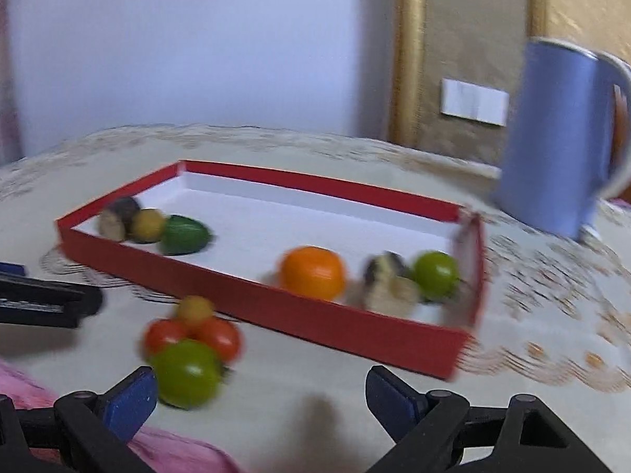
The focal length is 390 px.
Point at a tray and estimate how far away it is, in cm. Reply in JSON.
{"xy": [259, 214], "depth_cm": 36.9}
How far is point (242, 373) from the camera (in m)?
0.20
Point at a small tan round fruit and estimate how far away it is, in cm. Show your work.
Pixel: (195, 309)
Edge pixels: (179, 320), (208, 300)
Apparent size = √((208 - 179)² + (320 - 300)²) = 35 px
Physical size ≈ 2.1 cm
Depth = focal length · physical size / apparent size = 390 · 2.1 / 35 = 23.4 cm
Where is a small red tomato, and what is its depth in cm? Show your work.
Pixel: (215, 332)
Edge pixels: (202, 321), (239, 352)
Apparent size = √((239 - 202)² + (352 - 321)²) = 48 px
Physical size ≈ 2.5 cm
Depth = focal length · physical size / apparent size = 390 · 2.5 / 48 = 20.3 cm
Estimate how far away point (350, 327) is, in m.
0.20
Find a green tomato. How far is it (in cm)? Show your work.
Pixel: (186, 368)
Edge pixels: (180, 340), (196, 406)
Apparent size = √((196 - 180)² + (406 - 340)²) = 68 px
Physical size ≈ 3.2 cm
Depth = focal length · physical size / apparent size = 390 · 3.2 / 68 = 18.4 cm
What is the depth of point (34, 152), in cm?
116.9
